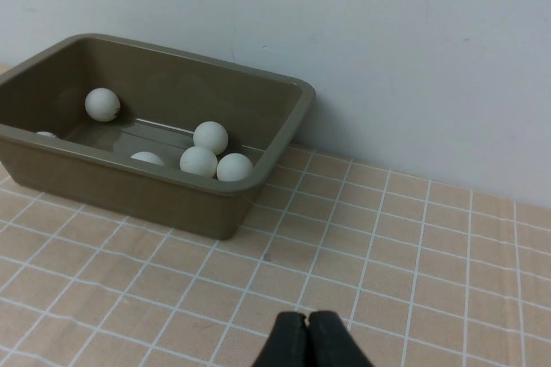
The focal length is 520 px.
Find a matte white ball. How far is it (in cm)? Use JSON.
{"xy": [198, 161], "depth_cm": 55.9}
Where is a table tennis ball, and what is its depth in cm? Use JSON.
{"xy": [101, 101], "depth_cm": 63.0}
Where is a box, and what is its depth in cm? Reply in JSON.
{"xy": [180, 89], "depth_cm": 62.5}
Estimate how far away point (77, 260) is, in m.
0.469
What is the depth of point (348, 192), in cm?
58.4
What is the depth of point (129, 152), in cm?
60.8
